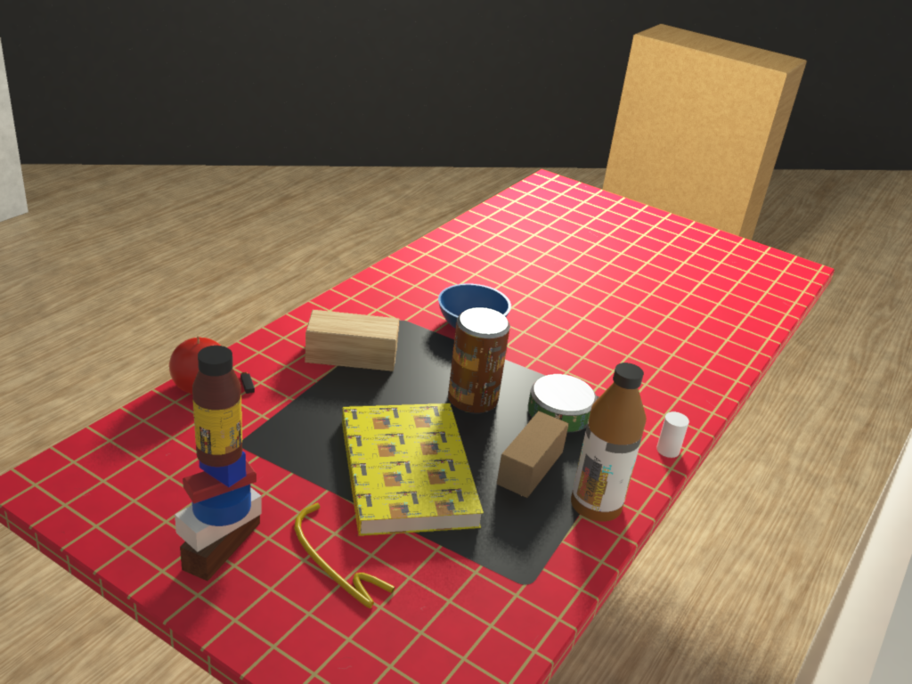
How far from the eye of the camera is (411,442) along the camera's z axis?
1.087 m

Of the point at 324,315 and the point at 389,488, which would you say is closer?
the point at 389,488

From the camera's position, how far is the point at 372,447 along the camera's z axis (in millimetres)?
1072

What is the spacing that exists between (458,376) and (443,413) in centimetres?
5.3

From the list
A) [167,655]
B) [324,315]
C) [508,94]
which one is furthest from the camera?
[508,94]

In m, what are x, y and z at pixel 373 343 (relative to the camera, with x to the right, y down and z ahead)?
(-0.108, 0.002, 1.217)

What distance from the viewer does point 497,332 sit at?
112.1 centimetres

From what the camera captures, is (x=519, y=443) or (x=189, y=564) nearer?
(x=189, y=564)

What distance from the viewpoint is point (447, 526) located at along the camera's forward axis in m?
1.004

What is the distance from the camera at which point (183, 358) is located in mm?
1119

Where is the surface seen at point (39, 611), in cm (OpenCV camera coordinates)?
(-84.0, 54.4, 187.8)

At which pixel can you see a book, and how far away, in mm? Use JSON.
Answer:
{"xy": [409, 469], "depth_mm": 1046}

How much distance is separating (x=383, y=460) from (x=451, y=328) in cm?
33.9

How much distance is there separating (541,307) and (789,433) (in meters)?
1.512

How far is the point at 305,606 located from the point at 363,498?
141mm

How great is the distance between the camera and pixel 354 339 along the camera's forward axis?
1215mm

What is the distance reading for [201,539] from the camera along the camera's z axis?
0.896 m

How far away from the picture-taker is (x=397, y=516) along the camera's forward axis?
982mm

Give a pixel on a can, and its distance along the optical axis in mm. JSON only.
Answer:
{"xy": [478, 360], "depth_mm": 1133}
